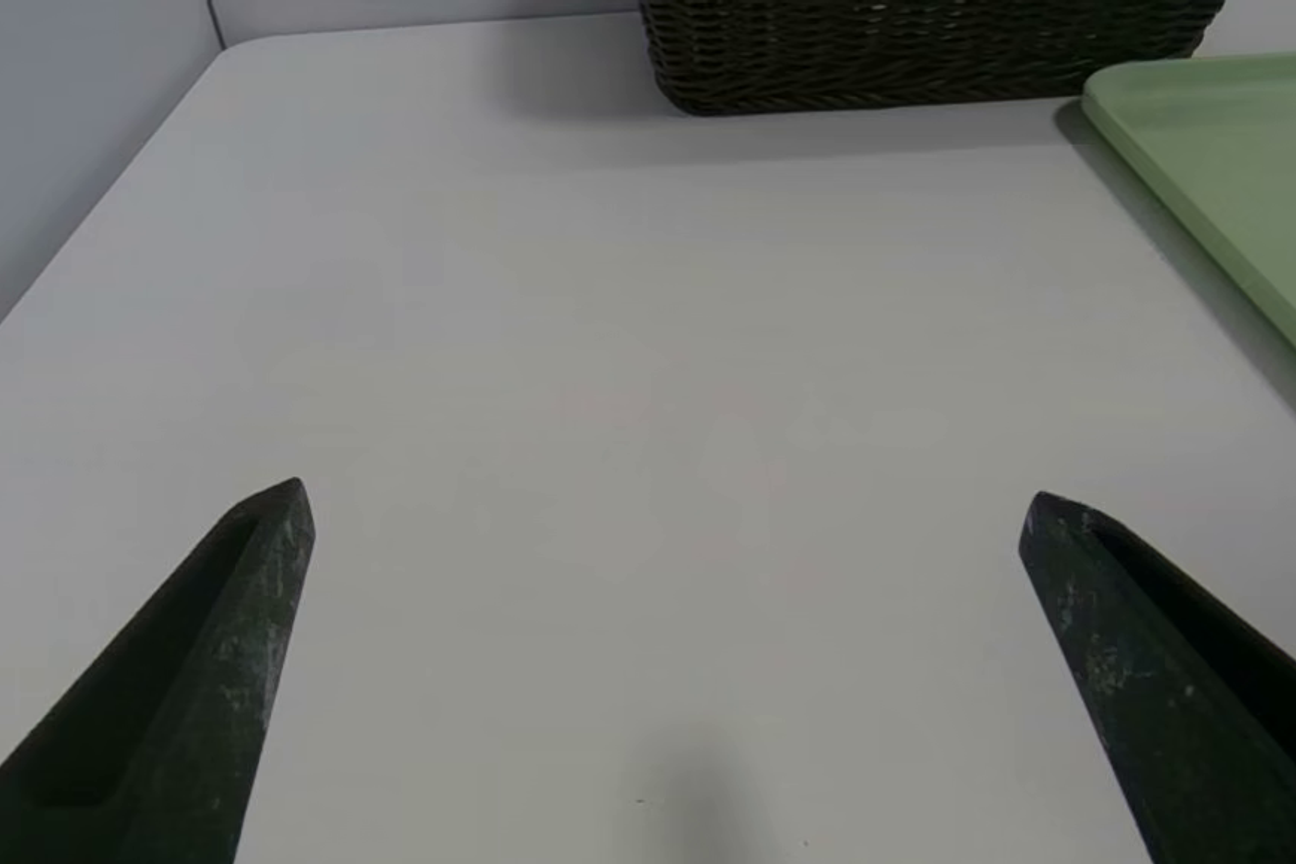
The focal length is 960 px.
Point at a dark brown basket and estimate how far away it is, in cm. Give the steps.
Pixel: (748, 54)
Endpoints: (651, 57), (1168, 57)
Size in the image = 1168 - 651 = 517 px
Actual size ~ 22.6 cm
Distance = focal length * actual size / size in the image = 960 * 22.6 / 517 = 42.0 cm
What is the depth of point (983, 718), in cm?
20.3
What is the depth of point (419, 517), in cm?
26.0
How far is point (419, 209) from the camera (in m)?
0.392
